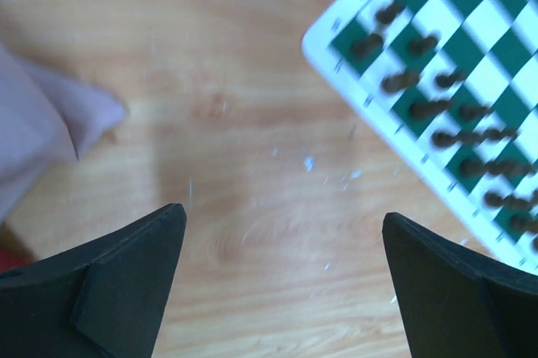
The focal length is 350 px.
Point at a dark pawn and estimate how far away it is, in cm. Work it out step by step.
Position in the image: (420, 45)
Edges: (408, 50), (438, 40)
Span in the image = √((438 − 408)² + (50 − 40)²) = 32 px
True span ≈ 2.9 cm
Distance = focal length × true span ÷ span in the image = 350 × 2.9 ÷ 32 = 31.7 cm
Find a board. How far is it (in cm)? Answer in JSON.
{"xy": [523, 29], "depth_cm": 32.8}
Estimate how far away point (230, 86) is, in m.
0.260
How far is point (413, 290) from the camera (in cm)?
11.3
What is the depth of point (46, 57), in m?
0.229
